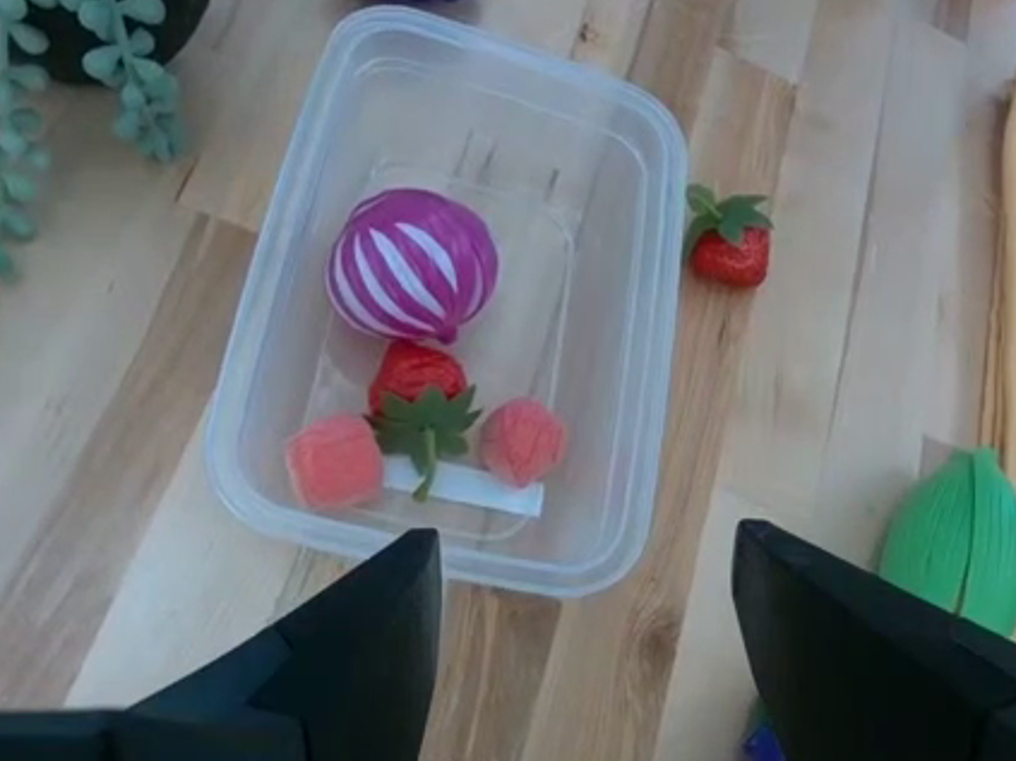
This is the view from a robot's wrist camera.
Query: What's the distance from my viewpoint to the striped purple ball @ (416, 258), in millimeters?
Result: 225 mm
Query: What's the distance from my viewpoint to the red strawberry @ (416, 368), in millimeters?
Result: 238 mm
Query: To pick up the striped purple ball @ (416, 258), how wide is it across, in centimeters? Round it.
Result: 5 cm
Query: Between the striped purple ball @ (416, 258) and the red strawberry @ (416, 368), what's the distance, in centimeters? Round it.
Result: 3 cm
